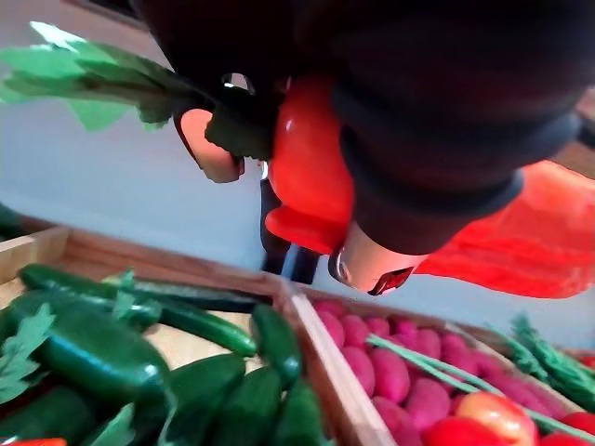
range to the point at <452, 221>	76 millimetres.
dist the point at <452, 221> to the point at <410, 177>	18 millimetres.
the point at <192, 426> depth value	160 millimetres.
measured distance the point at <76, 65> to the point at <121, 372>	147 millimetres.
